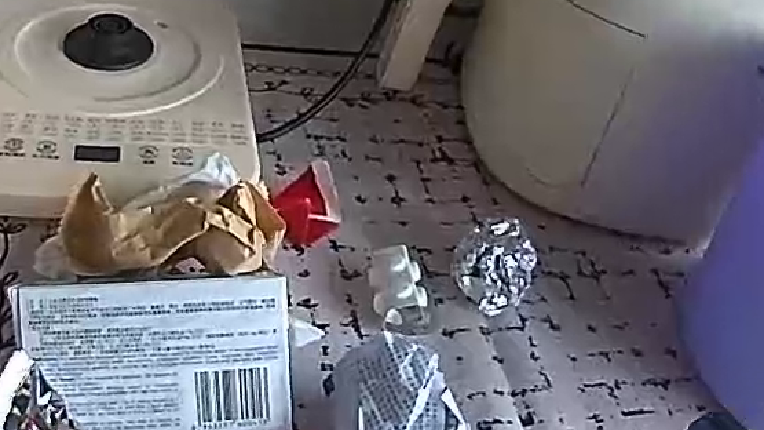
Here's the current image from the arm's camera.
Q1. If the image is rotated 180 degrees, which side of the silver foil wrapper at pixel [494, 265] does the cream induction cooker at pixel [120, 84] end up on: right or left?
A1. right

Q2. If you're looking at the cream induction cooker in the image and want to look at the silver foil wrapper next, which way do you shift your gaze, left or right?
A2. right

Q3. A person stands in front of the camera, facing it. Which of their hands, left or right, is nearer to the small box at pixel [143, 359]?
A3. right

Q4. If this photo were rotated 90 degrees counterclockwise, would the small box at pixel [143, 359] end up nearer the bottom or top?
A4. bottom

